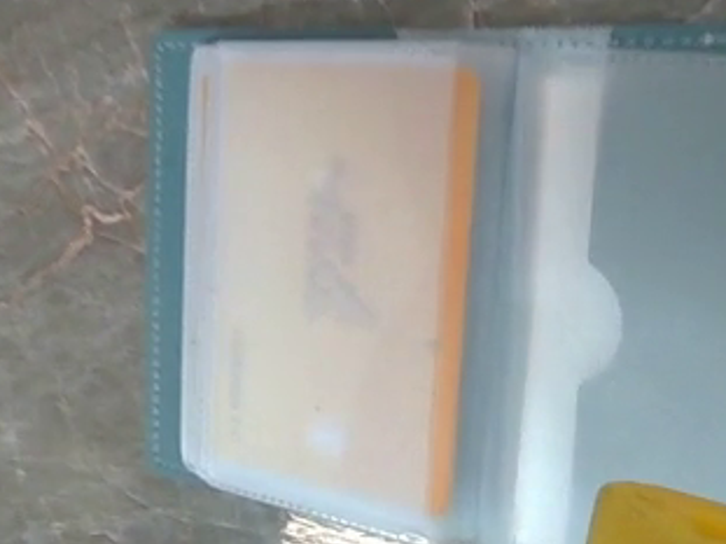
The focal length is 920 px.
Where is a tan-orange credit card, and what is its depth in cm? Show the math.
Position in the image: (337, 164)
Edge pixels: (317, 507), (339, 47)
Apparent size = √((339 - 317)² + (507 - 47)²) = 461 px
Actual size ≈ 9.3 cm
Depth = focal length · actual size / apparent size = 920 · 9.3 / 461 = 18.6 cm
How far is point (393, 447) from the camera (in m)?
0.181
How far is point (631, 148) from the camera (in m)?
0.156
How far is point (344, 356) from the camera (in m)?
0.185
